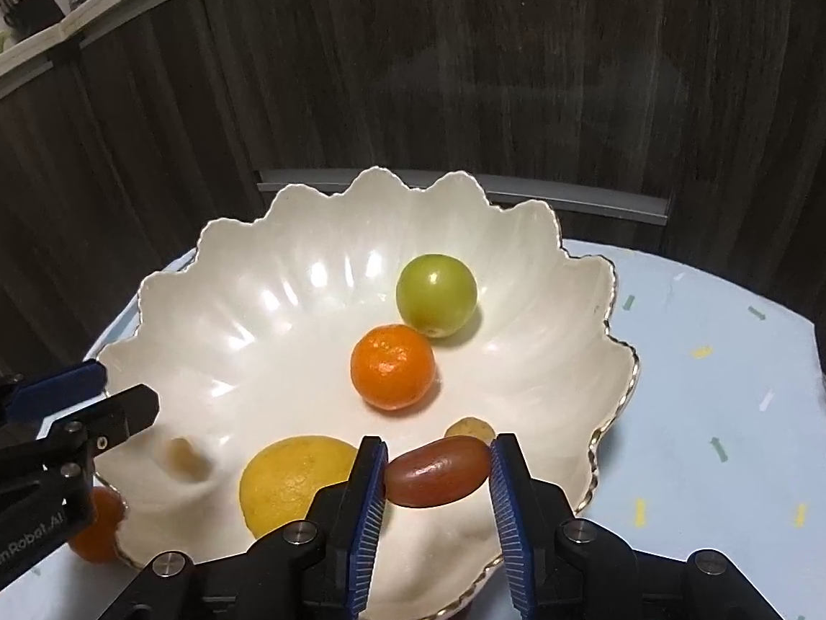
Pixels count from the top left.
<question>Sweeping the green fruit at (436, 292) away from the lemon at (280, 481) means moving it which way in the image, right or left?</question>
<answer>right</answer>
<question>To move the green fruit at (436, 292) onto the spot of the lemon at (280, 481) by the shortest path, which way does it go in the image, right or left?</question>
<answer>left</answer>
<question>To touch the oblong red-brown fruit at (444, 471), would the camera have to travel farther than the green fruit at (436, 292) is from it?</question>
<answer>no</answer>
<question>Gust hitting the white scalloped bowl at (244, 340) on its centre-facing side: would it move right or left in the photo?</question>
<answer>left</answer>
